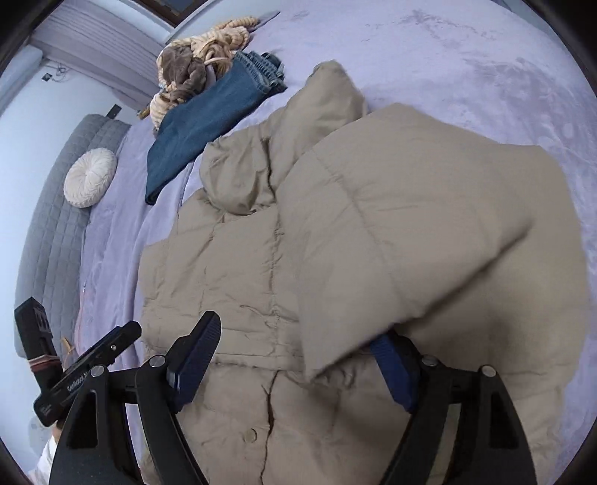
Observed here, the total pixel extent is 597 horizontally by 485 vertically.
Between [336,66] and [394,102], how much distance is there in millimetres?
89

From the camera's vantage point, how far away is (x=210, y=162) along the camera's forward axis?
26.5 cm

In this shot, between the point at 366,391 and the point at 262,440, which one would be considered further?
the point at 262,440

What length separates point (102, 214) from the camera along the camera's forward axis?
84.0 cm

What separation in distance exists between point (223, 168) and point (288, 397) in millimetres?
244

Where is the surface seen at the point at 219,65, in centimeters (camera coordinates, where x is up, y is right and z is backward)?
(59.4, -23.0, -51.7)

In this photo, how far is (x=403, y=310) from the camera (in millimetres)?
97

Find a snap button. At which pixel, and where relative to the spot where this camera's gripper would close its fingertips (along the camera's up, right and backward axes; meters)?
(250, 434), offset (-0.123, -0.038, -0.029)

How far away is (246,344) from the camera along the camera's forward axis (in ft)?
0.591

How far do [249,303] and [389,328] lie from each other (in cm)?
12.0

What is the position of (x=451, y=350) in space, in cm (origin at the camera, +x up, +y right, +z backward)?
(-5.5, 9.1, -10.1)

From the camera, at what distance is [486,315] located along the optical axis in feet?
0.304

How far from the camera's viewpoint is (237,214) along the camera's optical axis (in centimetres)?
24.5

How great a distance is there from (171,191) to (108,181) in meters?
0.877

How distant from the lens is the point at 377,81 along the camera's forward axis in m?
0.229

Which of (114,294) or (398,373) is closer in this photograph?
(398,373)

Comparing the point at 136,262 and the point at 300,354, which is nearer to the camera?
the point at 300,354

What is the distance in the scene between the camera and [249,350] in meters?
0.178
